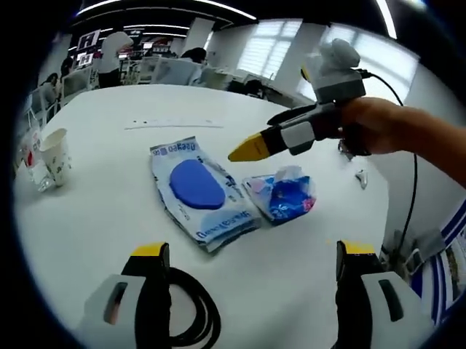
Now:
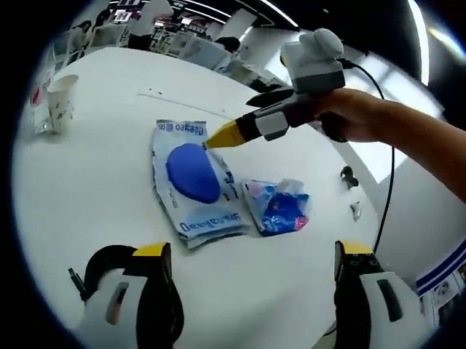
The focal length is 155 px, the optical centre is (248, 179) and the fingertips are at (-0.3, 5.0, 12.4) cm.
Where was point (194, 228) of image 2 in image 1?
[209, 233]
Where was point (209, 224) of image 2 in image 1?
[222, 226]
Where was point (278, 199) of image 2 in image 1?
[280, 188]
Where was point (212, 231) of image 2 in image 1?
[226, 232]
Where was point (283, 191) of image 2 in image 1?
[283, 179]
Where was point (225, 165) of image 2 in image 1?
[223, 170]
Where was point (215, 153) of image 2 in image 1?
[211, 162]
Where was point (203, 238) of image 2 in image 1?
[220, 240]
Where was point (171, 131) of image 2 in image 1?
[166, 154]
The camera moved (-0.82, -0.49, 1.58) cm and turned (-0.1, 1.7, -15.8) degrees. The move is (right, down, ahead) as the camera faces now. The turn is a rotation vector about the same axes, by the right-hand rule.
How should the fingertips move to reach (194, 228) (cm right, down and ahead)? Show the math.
In image 1: (209, 233)
Lens distortion: small
Without the rotation = (209, 233) rotated by (0.1, -1.7, 15.8) degrees = (191, 220)
Parallax in y = 220 - 228 = -8 px, too small to triangulate
Estimated depth ~ 15.5 cm
Right of the camera ~ -5.9 cm
Down from the camera ~ 5.3 cm
Offset = (right, down, depth) - fingertips = (-5.9, 5.3, 15.5) - (-0.3, 5.0, 12.4) = (-5.6, 0.3, 3.1) cm
Is that point where the fingertips would close? no
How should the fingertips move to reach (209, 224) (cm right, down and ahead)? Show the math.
In image 1: (222, 226)
Lens distortion: small
Without the rotation = (222, 226) rotated by (0.1, -1.7, 15.8) degrees = (205, 216)
Parallax in y = 216 - 224 = -8 px, too small to triangulate
Estimated depth ~ 17.2 cm
Right of the camera ~ -4.6 cm
Down from the camera ~ 5.3 cm
Offset = (right, down, depth) - fingertips = (-4.6, 5.3, 17.2) - (-0.3, 5.0, 12.4) = (-4.3, 0.3, 4.8) cm
Is that point where the fingertips would close? no
